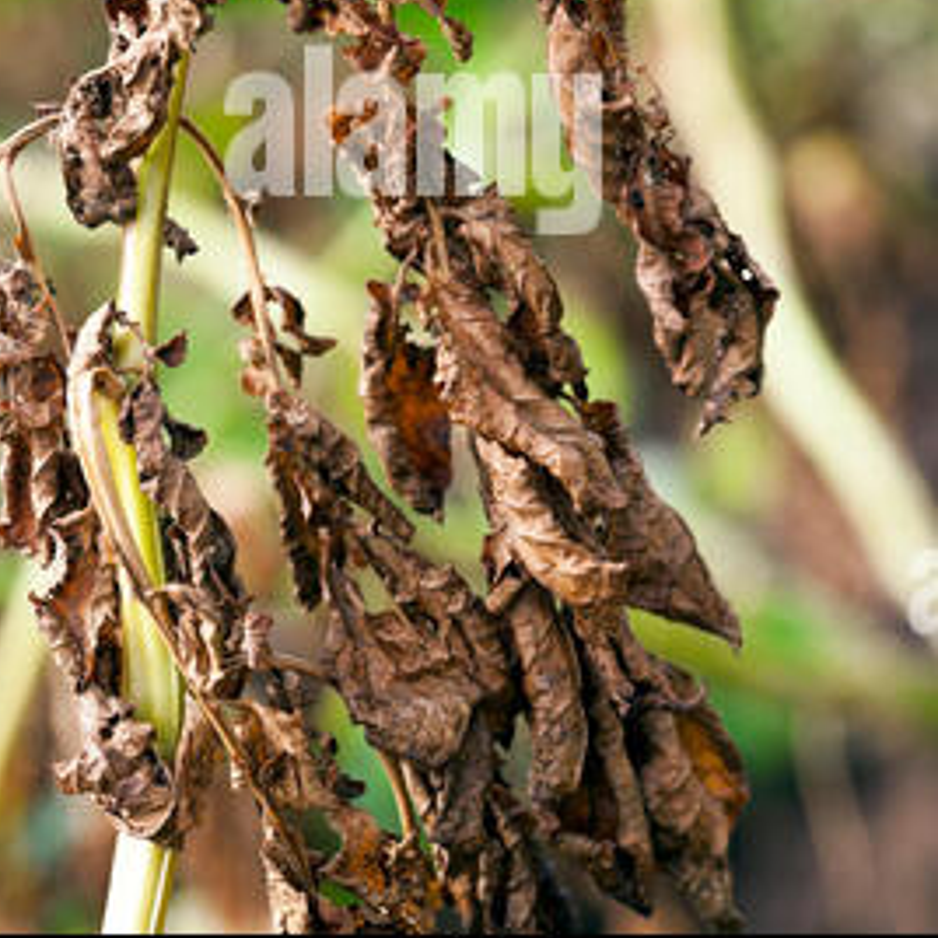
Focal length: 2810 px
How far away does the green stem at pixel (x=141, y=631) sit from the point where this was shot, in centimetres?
51.2cm or so.

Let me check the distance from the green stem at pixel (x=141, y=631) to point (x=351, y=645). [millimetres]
~40mm

